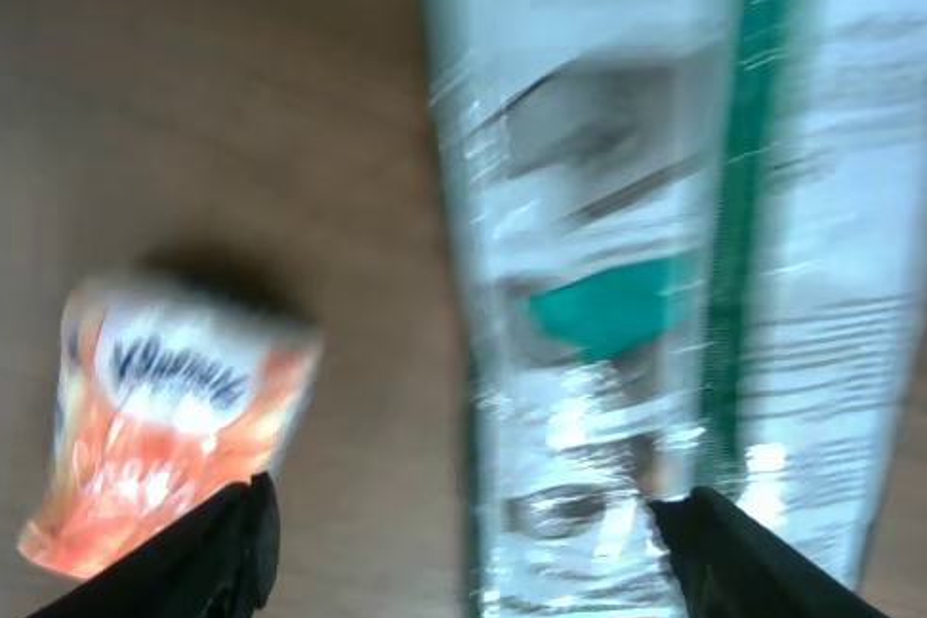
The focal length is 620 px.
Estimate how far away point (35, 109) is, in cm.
14.3
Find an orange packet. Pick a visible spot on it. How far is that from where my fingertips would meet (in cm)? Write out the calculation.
Where the fingertips would meet: pixel (462, 522), depth ≈ 9.5 cm
Orange packet: pixel (187, 370), depth ≈ 14.2 cm
Forward = object depth - fingertip depth = 14.2 - 9.5 = 4.7 cm
Right of the fingertips ≈ -6.3 cm
Down from the fingertips ≈ -1.7 cm
Distance = sqrt(forward^2 + right^2 + down^2) = sqrt(4.7^2 + (-6.3)^2 + (-1.7)^2) = 8.0 cm
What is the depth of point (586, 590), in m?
0.195
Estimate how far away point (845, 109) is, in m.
0.149
